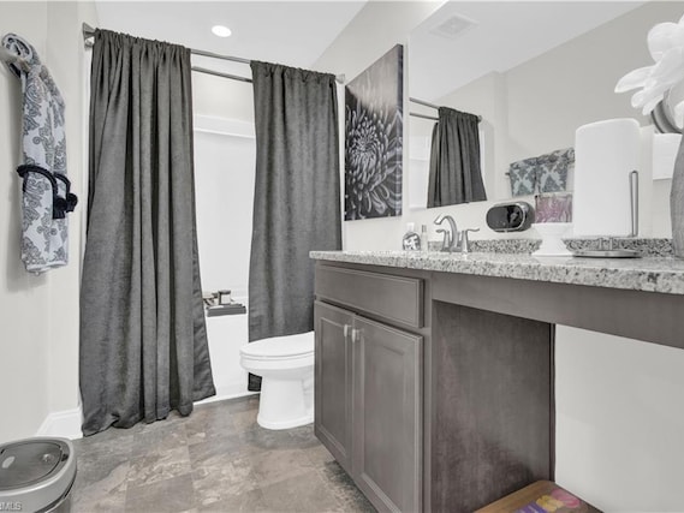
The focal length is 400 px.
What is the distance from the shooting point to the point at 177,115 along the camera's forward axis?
2268 millimetres

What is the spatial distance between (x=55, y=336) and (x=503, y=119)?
7.63 feet

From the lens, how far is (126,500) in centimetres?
152

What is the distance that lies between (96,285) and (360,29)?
6.95ft

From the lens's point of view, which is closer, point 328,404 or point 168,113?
point 328,404

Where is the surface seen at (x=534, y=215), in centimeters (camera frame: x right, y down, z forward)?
(68, -14, 138)

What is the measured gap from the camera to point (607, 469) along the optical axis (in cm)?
120

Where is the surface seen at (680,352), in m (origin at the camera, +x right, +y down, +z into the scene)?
(0.89, 0.25, 1.01)

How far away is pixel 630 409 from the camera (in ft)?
3.70

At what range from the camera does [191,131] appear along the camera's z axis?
236 cm

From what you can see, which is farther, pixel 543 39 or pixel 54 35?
pixel 54 35

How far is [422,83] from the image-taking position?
1.94m

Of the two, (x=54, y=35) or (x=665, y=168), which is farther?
(x=54, y=35)

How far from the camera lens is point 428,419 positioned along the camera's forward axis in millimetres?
1057

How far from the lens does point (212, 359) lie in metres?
2.92

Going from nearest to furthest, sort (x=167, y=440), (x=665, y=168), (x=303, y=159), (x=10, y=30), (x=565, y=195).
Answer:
(x=665, y=168)
(x=565, y=195)
(x=10, y=30)
(x=167, y=440)
(x=303, y=159)

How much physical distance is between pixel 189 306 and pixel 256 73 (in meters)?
1.49

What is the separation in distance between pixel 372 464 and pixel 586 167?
1.10 metres

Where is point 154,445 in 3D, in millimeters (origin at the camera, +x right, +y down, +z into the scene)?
(-897, 905, 1940)

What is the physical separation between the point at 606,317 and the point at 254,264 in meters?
2.11

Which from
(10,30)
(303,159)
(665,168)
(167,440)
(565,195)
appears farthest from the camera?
(303,159)

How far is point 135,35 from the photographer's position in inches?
107

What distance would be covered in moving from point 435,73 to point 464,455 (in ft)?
5.27
